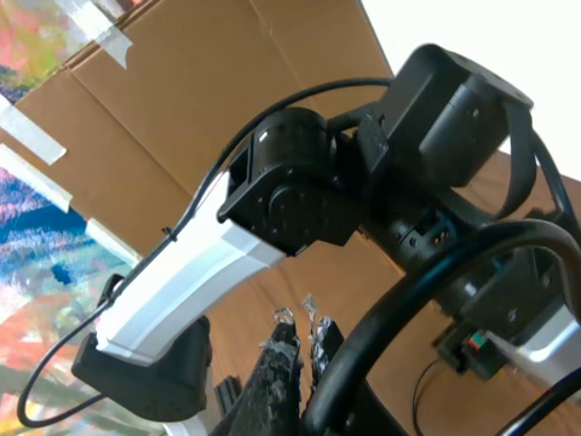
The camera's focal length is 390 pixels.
Need the closer of the spot at (93, 101) and the spot at (187, 258) to the camera.
A: the spot at (93, 101) B: the spot at (187, 258)
-> B
Is it the spot at (84, 42) or the spot at (253, 67) that's closer to the camera?
A: the spot at (84, 42) B: the spot at (253, 67)
-> A
Given the spot at (59, 383) and the spot at (254, 357), return the one farther from the camera.
A: the spot at (254, 357) B: the spot at (59, 383)
-> B
